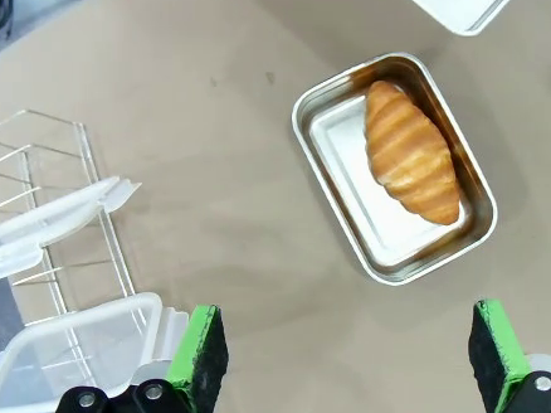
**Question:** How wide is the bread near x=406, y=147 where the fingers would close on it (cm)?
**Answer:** Probably around 7.0 centimetres.

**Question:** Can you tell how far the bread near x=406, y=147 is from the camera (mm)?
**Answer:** The depth is 391 millimetres.

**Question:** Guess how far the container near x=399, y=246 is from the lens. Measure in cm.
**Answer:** It's 42.7 centimetres away.

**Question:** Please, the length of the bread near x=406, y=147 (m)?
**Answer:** 0.122 metres, roughly.

